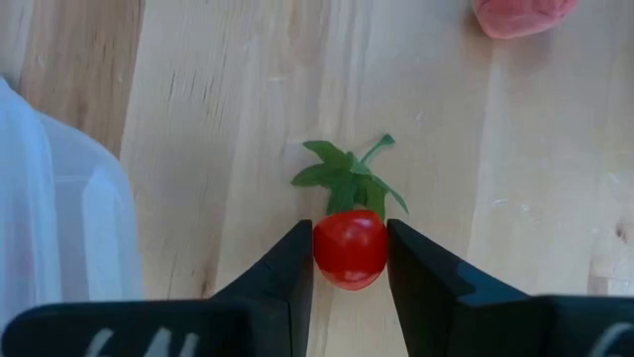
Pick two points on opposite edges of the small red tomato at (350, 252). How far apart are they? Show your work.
True size ≈ 2.4 cm
Edges: (350, 211), (350, 290)
Size in the image = 290 − 211 = 79 px
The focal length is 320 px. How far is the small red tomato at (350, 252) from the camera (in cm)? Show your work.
Depth = focal length × true size / size in the image = 320 × 2.4 / 79 = 9.7 cm
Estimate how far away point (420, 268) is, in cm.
7.4
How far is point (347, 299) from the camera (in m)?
0.119
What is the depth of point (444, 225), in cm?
12.0
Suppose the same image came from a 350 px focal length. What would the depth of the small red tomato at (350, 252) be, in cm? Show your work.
Depth = focal length × true size / size in the image = 350 × 2.4 / 79 = 10.6 cm
